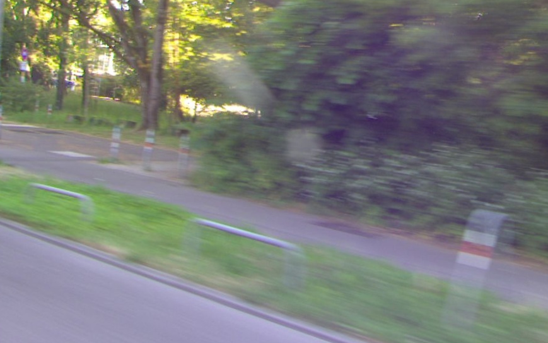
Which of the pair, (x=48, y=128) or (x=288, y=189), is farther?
(x=48, y=128)

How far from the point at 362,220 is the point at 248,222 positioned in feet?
7.25

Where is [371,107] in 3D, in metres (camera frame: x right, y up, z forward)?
(1.57, 0.98, 9.79)

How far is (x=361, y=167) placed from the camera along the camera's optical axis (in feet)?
33.3

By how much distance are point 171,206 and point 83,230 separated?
1.92m

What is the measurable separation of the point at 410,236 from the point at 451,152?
146cm

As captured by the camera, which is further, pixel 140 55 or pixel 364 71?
pixel 140 55

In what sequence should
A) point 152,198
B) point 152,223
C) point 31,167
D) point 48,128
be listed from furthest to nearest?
point 48,128 → point 31,167 → point 152,198 → point 152,223

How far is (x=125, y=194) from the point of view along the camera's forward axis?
1133 cm

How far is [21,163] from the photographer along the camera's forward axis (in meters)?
14.6

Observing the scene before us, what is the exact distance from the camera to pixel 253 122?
12564 mm

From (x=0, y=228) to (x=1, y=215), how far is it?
0.48m

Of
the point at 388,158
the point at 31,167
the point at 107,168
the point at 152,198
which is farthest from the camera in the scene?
the point at 107,168

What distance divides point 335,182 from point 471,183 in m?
2.42

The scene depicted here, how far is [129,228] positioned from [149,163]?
30.2 feet

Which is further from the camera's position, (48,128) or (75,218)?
(48,128)

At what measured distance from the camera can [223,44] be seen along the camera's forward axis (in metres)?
26.4

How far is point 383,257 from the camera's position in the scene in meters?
7.27

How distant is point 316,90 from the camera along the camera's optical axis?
10.4 metres

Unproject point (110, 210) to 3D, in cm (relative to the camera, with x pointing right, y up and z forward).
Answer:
(-232, -54, 955)

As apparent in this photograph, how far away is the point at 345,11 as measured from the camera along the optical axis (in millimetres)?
10351

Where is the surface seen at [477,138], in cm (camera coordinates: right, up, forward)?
(403, 61, 1188)

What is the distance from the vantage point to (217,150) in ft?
44.7
